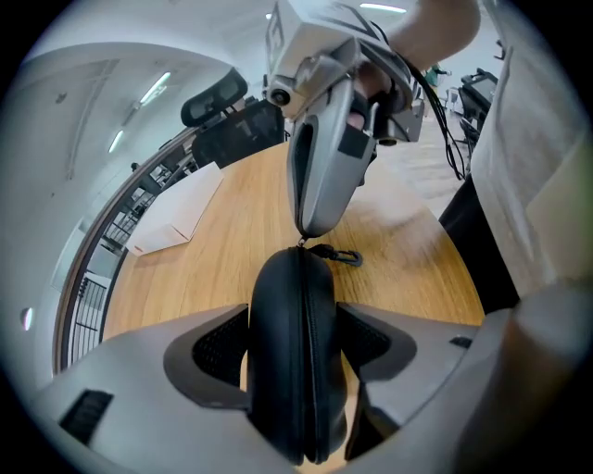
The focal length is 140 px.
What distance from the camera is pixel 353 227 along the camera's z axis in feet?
0.530

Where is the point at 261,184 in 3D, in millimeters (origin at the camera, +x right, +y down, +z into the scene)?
(-71, -109, 282)

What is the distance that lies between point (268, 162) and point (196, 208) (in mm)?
212

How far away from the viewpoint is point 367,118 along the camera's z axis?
6.6cm

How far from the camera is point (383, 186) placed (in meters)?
0.184

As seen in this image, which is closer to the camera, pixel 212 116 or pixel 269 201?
pixel 269 201

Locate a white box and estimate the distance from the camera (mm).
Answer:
(176,214), 222 mm

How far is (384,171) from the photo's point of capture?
0.662 ft

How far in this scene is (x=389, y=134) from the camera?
0.284 feet

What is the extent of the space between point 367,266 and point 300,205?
0.093 m

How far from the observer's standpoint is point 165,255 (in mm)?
257

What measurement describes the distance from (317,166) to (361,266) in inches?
4.19

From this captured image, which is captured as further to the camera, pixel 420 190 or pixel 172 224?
pixel 172 224

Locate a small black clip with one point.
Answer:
[340, 257]

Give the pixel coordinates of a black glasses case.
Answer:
[291,352]

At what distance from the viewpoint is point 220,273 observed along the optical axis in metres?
0.180

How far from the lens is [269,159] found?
35.3 cm

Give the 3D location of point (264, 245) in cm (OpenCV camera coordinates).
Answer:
(-4.1, 1.3, 18.6)

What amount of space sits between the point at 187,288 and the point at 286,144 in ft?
1.441

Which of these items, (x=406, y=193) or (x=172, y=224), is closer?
(x=406, y=193)
